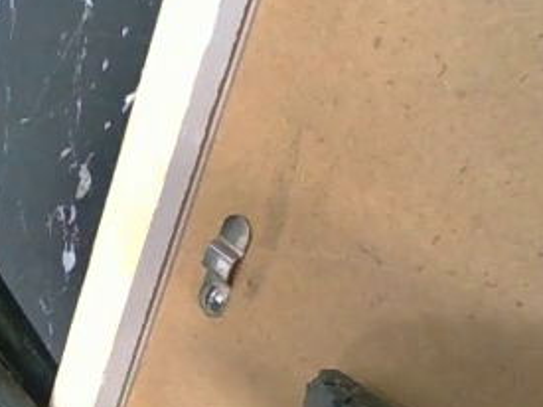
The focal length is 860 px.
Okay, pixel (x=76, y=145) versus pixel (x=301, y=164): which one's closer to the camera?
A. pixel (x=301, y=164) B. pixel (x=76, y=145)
A
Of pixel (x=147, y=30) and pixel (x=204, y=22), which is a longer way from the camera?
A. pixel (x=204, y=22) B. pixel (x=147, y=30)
B
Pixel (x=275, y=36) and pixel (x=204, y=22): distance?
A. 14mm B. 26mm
A
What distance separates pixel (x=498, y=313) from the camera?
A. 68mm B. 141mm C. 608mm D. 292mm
B
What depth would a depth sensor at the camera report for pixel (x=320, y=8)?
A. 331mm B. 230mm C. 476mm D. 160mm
D
